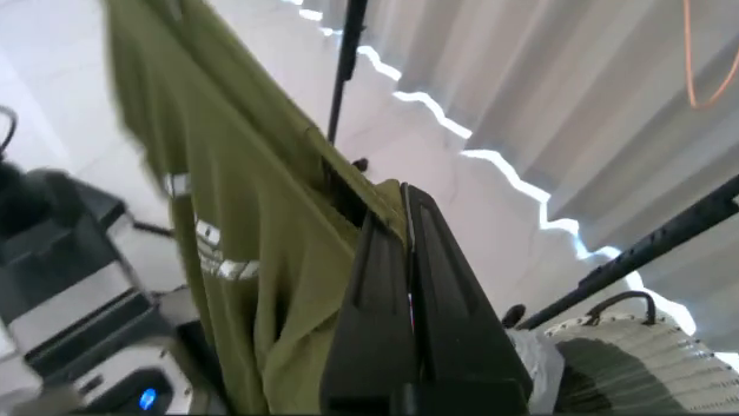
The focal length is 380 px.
**Question:** From where the camera sits, does pixel <607, 251> lie nearer than pixel <419, 85>? True or false?
**Answer:** true

**Question:** how far away is pixel <408, 118> from the camera in this shot
Roughly is fine. Say it as you would aloud.
**Answer:** five feet

**Question:** Tell me the distance from the viewpoint to pixel <657, 266>. Roughly is fine. Say it as you would aloud.
**Answer:** four feet

**Question:** Pixel <70, 376> is it farther from camera than pixel <80, 86>? True or false?
**Answer:** false

**Question:** Is pixel <539, 228> less than 6 feet out from the lens? True or false?
**Answer:** true

